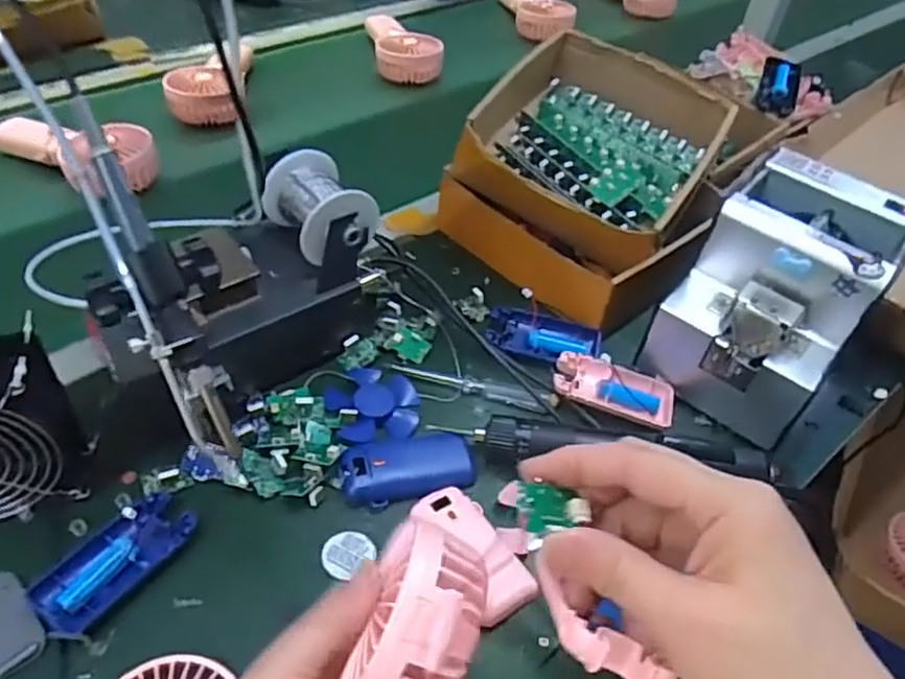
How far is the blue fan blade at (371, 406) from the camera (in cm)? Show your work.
Opposite edges: (324, 405), (419, 405)
Physical size ≈ 7.4 cm
Size in pixels = 419 − 324 = 95 px
Focal length ≈ 690 px
Distance = focal length × physical size / size in pixels = 690 × 7.4 / 95 = 53.7 cm
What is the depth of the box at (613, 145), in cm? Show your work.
Opposite edges: (493, 85), (690, 204)
Physical size ≈ 22.0 cm
Size in pixels = √((690 − 493)² + (204 − 85)²) = 230 px
Distance = focal length × physical size / size in pixels = 690 × 22.0 / 230 = 66.0 cm
